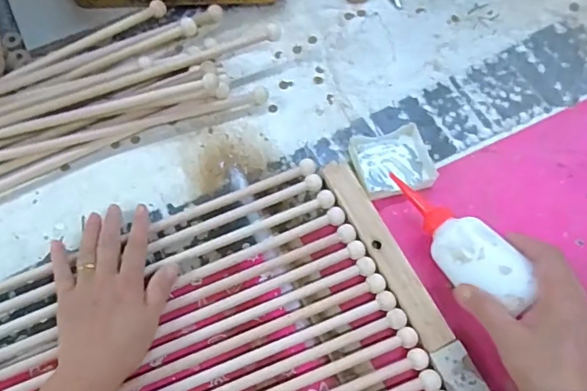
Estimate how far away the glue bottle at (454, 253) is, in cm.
44.2
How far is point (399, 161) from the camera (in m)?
0.502
